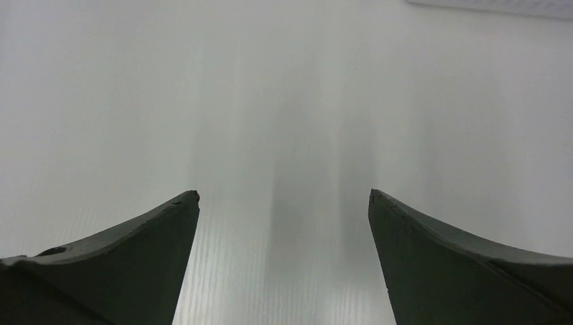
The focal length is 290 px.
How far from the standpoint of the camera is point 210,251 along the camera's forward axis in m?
0.223

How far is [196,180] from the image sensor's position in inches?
9.34

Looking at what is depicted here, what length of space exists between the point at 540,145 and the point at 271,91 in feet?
0.710

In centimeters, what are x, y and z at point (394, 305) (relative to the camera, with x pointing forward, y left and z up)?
(11.6, -4.4, -5.7)

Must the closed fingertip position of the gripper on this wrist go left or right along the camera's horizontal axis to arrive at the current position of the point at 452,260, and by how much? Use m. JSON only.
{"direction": "right", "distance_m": 0.045}

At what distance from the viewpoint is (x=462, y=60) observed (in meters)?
0.246

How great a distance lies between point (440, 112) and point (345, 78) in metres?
0.082

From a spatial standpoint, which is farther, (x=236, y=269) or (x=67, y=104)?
(x=67, y=104)

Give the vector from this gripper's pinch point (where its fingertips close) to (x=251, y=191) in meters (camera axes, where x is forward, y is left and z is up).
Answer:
(0.082, 0.025, -0.005)

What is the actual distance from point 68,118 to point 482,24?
376 millimetres

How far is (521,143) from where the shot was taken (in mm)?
225

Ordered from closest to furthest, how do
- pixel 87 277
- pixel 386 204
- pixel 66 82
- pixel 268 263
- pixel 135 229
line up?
pixel 87 277, pixel 135 229, pixel 386 204, pixel 268 263, pixel 66 82

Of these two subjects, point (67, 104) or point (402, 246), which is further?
point (67, 104)

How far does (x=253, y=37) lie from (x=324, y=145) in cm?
12.1

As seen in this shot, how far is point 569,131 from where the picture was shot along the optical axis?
0.224 metres

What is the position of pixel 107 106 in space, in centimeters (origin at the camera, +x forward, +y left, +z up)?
(26.1, 16.0, 5.1)

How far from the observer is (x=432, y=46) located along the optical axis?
251 millimetres

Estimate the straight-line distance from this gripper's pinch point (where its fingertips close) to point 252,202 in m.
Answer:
0.085

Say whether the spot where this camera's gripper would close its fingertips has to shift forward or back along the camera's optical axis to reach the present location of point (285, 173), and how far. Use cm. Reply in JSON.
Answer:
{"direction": "forward", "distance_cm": 8.4}

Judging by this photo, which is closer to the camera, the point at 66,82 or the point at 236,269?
the point at 236,269

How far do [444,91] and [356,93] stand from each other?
0.072 meters

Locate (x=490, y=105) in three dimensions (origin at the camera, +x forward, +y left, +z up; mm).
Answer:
(234, -166, 47)

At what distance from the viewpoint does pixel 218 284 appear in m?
0.216

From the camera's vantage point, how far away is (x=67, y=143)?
0.255 metres

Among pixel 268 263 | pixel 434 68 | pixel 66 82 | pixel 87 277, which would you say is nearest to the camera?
pixel 87 277

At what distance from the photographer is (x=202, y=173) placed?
23.8cm

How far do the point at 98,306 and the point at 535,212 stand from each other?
0.269m
